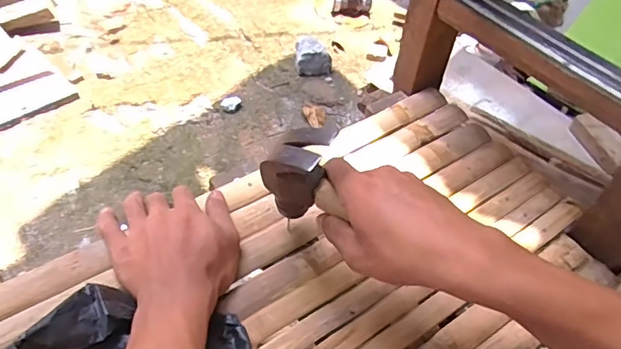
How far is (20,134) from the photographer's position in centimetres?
112.3

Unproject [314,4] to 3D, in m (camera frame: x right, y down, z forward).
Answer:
(0.013, -0.545, 1.588)

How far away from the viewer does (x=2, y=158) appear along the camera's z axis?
1073 mm

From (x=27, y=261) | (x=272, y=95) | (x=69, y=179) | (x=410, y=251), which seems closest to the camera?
(x=410, y=251)

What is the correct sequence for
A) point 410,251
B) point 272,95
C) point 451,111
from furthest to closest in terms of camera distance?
point 272,95, point 451,111, point 410,251

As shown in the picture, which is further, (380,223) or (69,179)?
(69,179)

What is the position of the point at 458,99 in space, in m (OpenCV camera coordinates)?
(0.369, -0.188, 1.231)

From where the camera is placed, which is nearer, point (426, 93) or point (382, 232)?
point (382, 232)

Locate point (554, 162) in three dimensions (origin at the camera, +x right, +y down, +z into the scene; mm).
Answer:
(526, -26, 1066)

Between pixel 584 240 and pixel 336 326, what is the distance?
0.860 ft

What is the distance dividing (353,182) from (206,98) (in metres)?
1.01

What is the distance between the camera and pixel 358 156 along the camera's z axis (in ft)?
1.78

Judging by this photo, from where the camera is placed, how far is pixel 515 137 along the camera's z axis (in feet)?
3.63

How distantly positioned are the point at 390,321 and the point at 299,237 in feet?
0.36

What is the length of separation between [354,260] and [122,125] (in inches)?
39.20

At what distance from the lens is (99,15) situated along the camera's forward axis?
4.883ft

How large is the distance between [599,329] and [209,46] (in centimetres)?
130.4

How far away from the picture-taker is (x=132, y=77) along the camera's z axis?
4.282ft

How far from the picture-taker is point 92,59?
4.307ft

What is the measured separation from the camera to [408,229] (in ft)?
1.04

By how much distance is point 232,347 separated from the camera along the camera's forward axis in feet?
1.24

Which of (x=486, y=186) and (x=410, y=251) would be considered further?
(x=486, y=186)

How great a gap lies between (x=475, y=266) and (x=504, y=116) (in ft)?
3.22
